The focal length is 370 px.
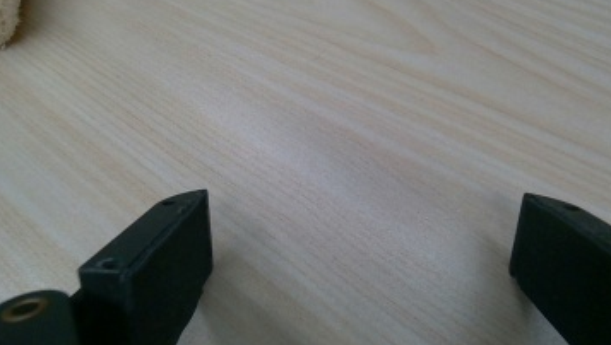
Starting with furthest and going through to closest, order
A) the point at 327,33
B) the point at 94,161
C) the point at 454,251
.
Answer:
the point at 327,33
the point at 94,161
the point at 454,251

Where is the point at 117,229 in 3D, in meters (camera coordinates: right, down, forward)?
(-0.054, 0.017, 0.109)

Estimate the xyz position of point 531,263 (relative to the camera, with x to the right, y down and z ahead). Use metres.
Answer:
(0.049, 0.020, 0.077)

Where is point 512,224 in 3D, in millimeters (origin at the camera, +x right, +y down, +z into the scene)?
(60, 15, 104)

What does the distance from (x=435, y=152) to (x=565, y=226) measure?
2.08 inches

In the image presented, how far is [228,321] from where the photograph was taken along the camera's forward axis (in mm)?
94

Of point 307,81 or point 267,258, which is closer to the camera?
point 267,258

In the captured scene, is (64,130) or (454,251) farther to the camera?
(64,130)

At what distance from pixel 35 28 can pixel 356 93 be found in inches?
5.20

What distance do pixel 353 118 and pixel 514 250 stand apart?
6.3cm

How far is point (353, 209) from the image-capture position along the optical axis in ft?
0.356

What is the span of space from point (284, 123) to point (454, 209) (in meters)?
0.060

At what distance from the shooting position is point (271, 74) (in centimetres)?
13.8

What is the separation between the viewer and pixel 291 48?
0.144 metres

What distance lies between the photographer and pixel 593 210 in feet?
0.344

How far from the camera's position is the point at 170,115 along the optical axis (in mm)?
129

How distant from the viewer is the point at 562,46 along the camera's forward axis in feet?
0.459

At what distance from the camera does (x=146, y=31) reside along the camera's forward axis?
0.152 metres

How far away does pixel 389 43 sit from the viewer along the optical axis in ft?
0.472

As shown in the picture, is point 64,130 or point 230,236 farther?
point 64,130

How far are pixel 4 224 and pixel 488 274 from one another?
13.8 centimetres

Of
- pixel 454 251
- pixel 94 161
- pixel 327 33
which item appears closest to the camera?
pixel 454 251

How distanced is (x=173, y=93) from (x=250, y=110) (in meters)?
0.029
